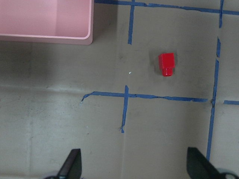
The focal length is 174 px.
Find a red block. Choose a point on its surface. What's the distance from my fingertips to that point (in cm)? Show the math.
Where the fingertips would meet: pixel (132, 152), depth ≈ 16.0 cm
Red block: pixel (167, 63), depth ≈ 42.7 cm
Ahead = object depth − fingertip depth = 42.7 − 16.0 = 26.7 cm
Right of the fingertips ≈ 10.3 cm
Down from the fingertips ≈ -12.2 cm
Distance = √(ahead² + right² + down²) = √(26.7² + 10.3² + (-12.2)²) = 31.1 cm
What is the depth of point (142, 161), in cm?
47.3
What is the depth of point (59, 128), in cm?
46.1
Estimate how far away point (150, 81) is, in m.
0.461
